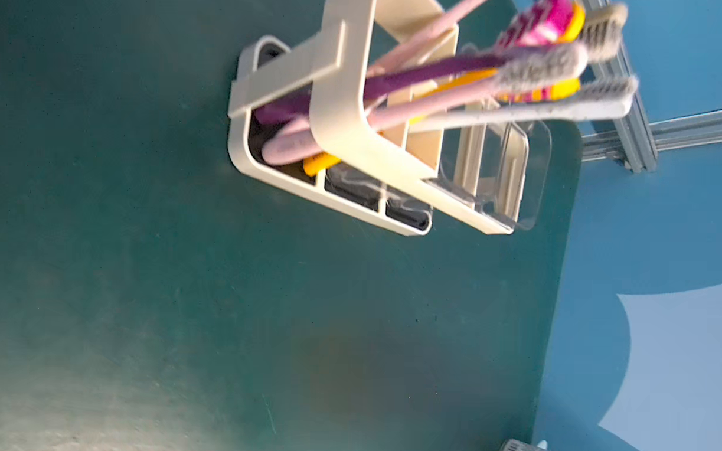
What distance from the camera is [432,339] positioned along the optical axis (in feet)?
1.491

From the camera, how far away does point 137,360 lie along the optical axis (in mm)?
206

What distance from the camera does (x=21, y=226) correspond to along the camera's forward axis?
0.167m

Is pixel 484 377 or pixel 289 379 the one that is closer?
pixel 289 379

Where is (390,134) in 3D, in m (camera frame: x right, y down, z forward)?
(0.012, -0.041, 0.217)

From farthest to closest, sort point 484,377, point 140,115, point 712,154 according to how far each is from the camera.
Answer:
1. point 712,154
2. point 484,377
3. point 140,115

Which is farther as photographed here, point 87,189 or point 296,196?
point 296,196

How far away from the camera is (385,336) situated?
0.391 meters

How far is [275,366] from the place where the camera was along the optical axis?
0.935 feet

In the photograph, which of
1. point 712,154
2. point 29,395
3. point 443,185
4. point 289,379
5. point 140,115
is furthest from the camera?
point 712,154

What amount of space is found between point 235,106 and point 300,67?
0.197 feet

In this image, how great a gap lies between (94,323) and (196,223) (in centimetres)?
8.1

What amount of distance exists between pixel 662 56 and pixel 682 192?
0.220 meters

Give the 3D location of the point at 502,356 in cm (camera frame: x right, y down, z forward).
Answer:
(19.5, 17.9, 59.6)

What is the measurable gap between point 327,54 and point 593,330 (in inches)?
28.09

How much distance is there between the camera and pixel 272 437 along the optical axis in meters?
0.281

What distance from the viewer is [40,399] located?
16.7 centimetres

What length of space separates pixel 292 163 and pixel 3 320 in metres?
0.190

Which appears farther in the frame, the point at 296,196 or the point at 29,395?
the point at 296,196

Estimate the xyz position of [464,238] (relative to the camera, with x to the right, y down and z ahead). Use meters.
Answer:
(0.117, 0.020, 0.507)

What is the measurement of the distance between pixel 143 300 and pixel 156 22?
14.9 cm

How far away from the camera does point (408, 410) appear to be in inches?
16.57

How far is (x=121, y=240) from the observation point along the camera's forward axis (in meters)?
0.203
